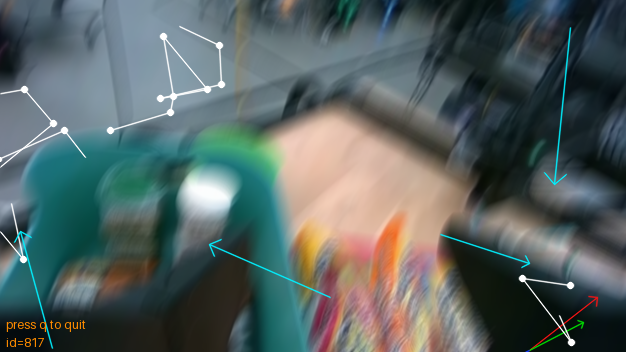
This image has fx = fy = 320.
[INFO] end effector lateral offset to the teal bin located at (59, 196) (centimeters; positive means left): +22
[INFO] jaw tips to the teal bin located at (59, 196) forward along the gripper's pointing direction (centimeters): 14
